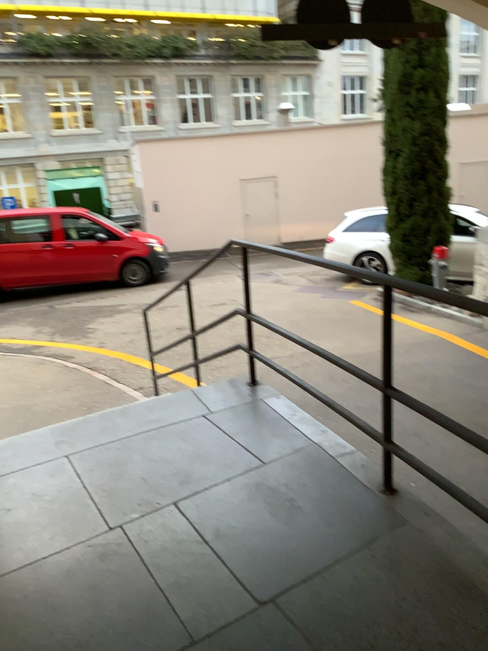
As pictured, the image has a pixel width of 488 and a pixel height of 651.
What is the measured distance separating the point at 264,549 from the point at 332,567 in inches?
10.3

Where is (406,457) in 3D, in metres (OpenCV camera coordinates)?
(0.64, 0.55, 2.11)

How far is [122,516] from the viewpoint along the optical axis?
2260 millimetres

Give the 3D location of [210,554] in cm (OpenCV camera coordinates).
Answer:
(-12, 88, 200)

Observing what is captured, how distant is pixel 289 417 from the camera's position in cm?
298

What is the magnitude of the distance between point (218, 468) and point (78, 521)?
0.67 meters

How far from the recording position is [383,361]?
83.9 inches

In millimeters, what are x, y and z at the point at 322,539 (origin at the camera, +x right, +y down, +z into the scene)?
(301, 832, 2029)

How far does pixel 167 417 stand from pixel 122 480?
637 mm

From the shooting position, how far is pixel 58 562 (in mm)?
2020

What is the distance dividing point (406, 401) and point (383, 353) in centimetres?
21

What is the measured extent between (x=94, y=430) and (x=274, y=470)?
111 cm

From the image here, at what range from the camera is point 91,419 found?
3.13 metres

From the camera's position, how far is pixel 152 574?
192cm

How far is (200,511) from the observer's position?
88.7 inches

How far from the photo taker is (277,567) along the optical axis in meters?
1.91

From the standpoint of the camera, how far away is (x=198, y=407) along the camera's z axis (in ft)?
10.6

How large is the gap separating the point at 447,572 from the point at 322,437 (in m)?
1.00
